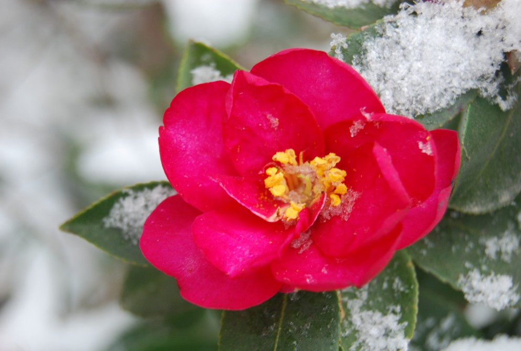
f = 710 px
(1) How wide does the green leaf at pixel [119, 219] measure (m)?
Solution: 0.019m
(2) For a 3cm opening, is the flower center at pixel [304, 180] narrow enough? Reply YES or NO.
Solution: YES
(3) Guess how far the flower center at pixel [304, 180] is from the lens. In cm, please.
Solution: 16.2cm
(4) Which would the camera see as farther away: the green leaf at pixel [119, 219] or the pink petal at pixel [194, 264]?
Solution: the green leaf
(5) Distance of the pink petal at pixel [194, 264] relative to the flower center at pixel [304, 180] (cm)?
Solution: 3.4cm
